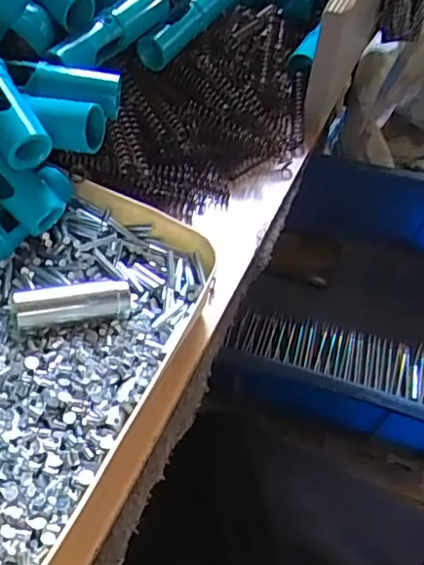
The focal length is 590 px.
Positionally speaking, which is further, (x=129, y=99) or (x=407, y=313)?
(x=407, y=313)

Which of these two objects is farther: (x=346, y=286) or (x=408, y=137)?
(x=408, y=137)

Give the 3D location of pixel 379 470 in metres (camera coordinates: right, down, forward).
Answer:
(0.198, 0.223, 0.700)

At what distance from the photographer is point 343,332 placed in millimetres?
777

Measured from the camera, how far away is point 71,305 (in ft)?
1.115

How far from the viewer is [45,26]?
0.441 metres

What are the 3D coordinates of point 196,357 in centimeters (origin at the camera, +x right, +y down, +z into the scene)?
(-1.0, 5.0, 38.3)

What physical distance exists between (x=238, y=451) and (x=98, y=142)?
0.330m

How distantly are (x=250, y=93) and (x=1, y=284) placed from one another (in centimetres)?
27.4

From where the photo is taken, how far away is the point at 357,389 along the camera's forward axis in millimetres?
588

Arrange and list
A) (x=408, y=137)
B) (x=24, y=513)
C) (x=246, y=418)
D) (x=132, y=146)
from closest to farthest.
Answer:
(x=24, y=513) < (x=132, y=146) < (x=246, y=418) < (x=408, y=137)

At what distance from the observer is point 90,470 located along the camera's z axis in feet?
0.922

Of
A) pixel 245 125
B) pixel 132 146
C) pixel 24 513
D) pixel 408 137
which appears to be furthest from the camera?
pixel 408 137

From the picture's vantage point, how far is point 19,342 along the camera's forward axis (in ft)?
1.093

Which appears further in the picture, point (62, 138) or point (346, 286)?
point (346, 286)

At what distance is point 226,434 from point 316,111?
317 mm

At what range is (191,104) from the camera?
1.632 feet

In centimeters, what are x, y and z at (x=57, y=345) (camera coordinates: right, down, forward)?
(-9.0, 3.7, 33.3)

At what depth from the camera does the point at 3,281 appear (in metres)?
0.368

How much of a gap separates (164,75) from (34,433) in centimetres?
34.1

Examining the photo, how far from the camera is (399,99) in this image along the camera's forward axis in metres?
0.959

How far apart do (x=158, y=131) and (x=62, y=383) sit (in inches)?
9.70

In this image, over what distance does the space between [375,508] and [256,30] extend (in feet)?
1.431
